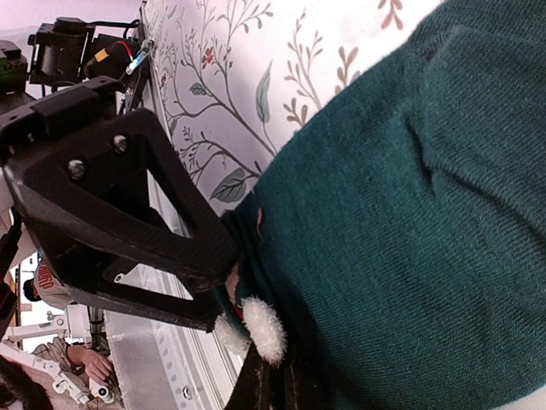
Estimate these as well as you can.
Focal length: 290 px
**If I'm looking through this camera, how far away is the spot at (381, 144), in inches? Just the number.**
3

**If I drew a straight line from the spot at (165, 389) to the spot at (425, 357), how long would it be, in inches? Just the number.**
9

**Checking: how far is the spot at (304, 46) from my camera right now, in inches? Just the number.**
4

**More than 1 inch between the camera and the socks at (426, 213)? Write 1 for yes and 0 for no.**
1

**how far the spot at (376, 121) from the spot at (304, 46)
[inches] Just the number.**
2

